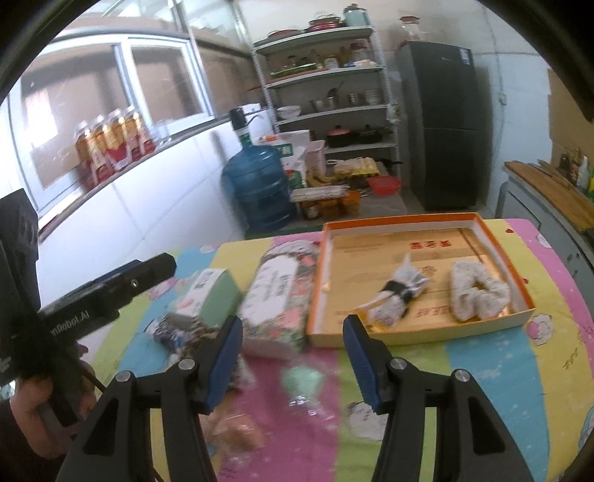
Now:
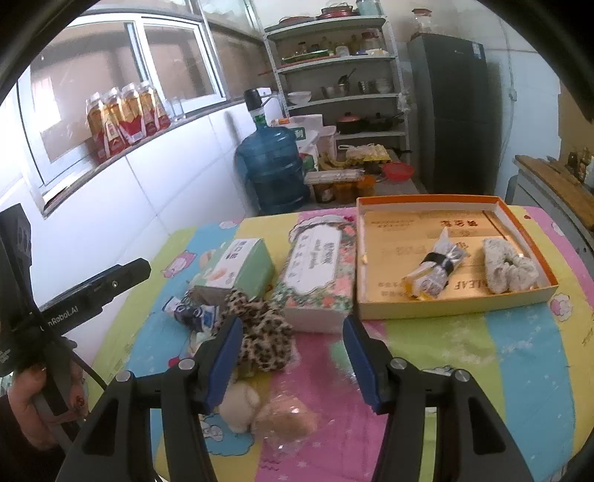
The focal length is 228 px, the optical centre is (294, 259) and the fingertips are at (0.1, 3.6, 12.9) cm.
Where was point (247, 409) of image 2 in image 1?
[207, 423]
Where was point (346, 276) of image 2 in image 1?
[297, 308]
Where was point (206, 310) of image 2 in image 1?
[178, 334]
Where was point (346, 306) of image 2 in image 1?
[292, 338]
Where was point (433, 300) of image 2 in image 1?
[385, 331]
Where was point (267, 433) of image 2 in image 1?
[225, 445]
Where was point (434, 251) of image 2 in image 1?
[393, 279]
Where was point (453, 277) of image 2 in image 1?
[414, 304]
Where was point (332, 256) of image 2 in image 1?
[286, 289]
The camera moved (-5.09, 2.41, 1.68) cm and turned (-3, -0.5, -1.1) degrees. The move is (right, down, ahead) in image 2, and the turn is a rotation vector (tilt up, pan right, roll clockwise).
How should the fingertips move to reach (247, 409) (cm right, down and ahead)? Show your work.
Match in image 1: (207, 423)
Lens distortion: too large to triangulate
Estimated depth ≈ 17.3 cm
Right of the camera ≈ -4.3 cm
Down from the camera ≈ 13.8 cm
From the fingertips = (right, down, depth) - fingertips = (-4.3, 13.8, 17.3) - (0.1, 3.6, 12.9) = (-4.4, 10.2, 4.4) cm
Between the fingers? no
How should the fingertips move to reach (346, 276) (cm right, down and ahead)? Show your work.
Match in image 1: (297, 308)
Lens distortion: small
Corrected for the turn = (297, 308) rotated by (3, 0.5, 1.1) degrees = (298, 296)
Shift in x = 298 - 346 = -48 px
Pixels from centre = 298 - 294 = 4 px
Depth = (focal length * move right - pixels from centre * move ahead) / shift = (228 * (-5.09) - 4 * 1.68) / (-48) = (-1160.52 - 6.72) / (-48) = -1167.24 / (-48) = 24.3 cm
Right of the camera ≈ 5.7 cm
Down from the camera ≈ 1.9 cm
From the fingertips = (right, down, depth) - fingertips = (5.7, 1.9, 24.3) - (0.1, 3.6, 12.9) = (5.6, -1.7, 11.4) cm
Between the fingers? no
